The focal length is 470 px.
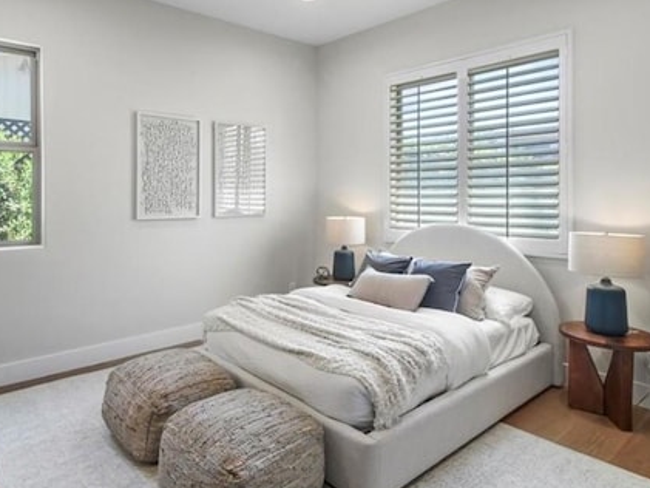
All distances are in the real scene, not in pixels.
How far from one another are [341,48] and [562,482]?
4250 millimetres

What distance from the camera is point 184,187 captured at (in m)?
4.17

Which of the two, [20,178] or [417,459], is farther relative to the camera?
[20,178]

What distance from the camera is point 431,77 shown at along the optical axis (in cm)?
428

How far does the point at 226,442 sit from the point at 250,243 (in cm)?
303

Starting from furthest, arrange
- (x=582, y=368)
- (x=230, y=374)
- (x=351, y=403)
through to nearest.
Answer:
1. (x=582, y=368)
2. (x=230, y=374)
3. (x=351, y=403)

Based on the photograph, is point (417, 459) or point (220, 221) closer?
point (417, 459)

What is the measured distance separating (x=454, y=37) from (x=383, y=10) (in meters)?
0.70

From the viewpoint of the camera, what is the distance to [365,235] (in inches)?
190

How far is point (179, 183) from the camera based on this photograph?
13.6 ft

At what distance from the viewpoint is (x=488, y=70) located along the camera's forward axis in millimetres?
3932

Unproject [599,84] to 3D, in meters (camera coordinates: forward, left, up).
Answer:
(3.42, -1.90, 1.13)

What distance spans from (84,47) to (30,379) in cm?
259

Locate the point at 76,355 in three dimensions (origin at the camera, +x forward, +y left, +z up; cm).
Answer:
(358, 199, -89)

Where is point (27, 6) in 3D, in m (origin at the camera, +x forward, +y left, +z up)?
(3.11, 2.19, 1.75)

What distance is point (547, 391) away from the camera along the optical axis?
11.7ft

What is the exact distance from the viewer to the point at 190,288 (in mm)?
4322

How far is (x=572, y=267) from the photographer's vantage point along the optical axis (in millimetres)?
3240

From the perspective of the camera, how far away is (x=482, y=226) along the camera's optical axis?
406cm

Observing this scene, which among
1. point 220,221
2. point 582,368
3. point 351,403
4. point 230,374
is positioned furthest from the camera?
point 220,221

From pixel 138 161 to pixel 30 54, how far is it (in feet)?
3.67

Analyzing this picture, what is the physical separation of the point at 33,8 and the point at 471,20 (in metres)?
3.50

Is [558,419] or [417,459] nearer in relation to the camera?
[417,459]
